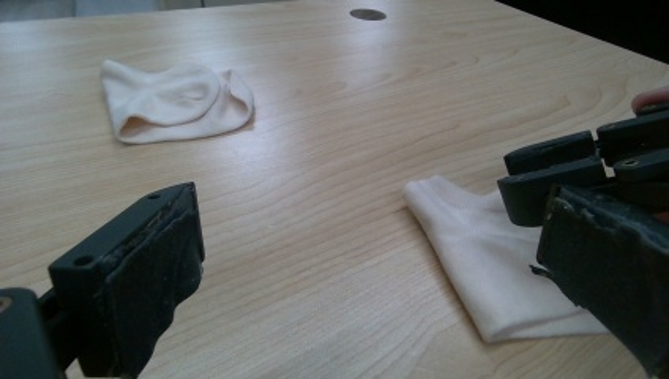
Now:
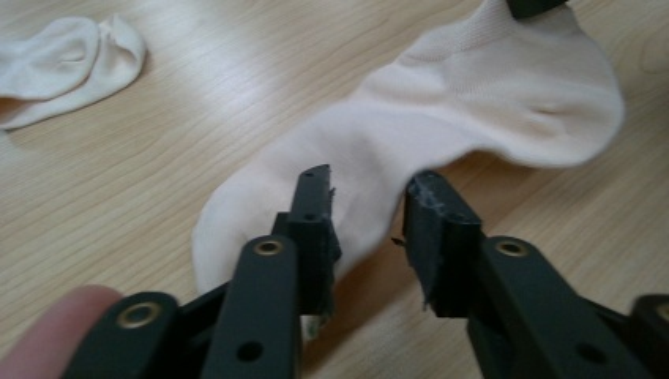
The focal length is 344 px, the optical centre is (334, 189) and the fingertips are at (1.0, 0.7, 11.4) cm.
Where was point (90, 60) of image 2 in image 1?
[209, 102]
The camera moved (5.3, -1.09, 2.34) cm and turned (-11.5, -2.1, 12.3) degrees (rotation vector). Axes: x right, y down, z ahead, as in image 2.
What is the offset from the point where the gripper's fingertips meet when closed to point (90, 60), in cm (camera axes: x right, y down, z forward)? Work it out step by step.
In image 1: (209, 102)
Lens distortion: small
With the camera's turn undone = (209, 102) rotated by (11.5, 2.1, -12.3) degrees = (191, 56)
Shift in x = 191 − 90 = 101 px
Pixels from centre = 191 − 334 = -143 px
Depth = (focal length × move right − pixels from centre × move ahead) / shift = (344 × 5.3 − (-143) × 2.34) / 101 = (1823.2 − (-334.62)) / 101 = 2157.82 / 101 = 21.4 cm
Right of the camera ≈ -15.4 cm
Down from the camera ≈ -8.1 cm
Offset = (right, down, depth) − fingertips = (-15.4, -8.1, 21.4) − (1.0, 0.7, 11.4) = (-16.4, -8.8, 10.0) cm
Would the fingertips close on that exact spot? no
